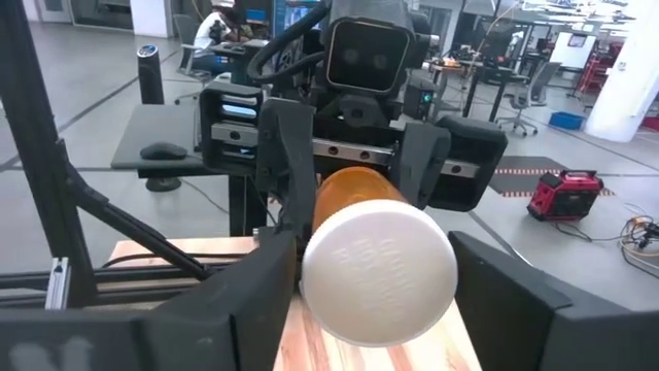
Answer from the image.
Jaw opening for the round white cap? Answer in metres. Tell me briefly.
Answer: I'd put it at 0.044 metres.
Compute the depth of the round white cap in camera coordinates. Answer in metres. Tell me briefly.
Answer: Close to 0.094 metres.
